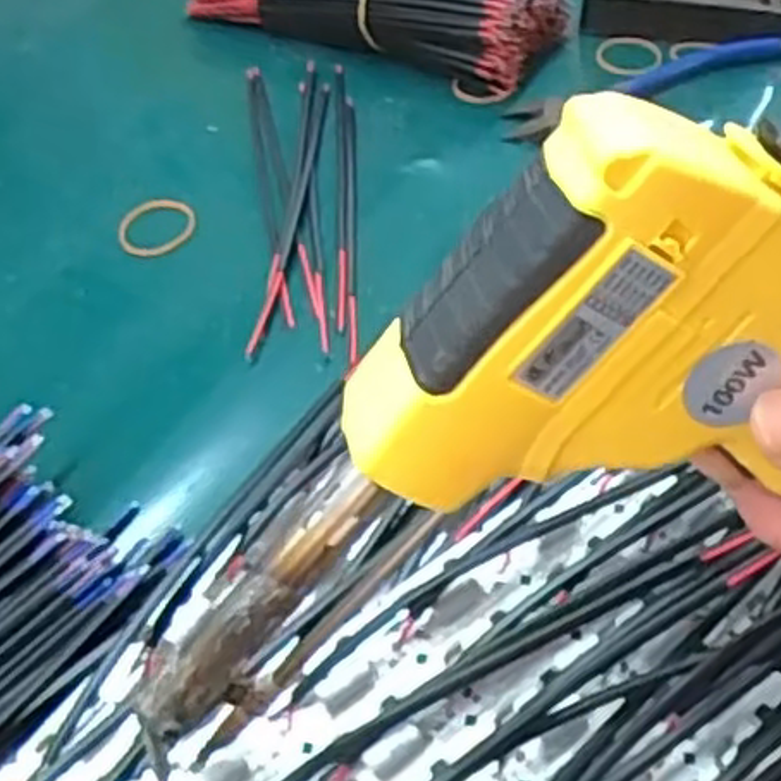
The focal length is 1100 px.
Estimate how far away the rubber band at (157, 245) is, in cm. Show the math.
Edges: (117, 228), (197, 227)
Physical size ≈ 3.5 cm
Size in the image = √((197 − 117)² + (228 − 227)²) = 80 px
Depth = focal length × physical size ÷ size in the image = 1100 × 3.5 ÷ 80 = 48.1 cm
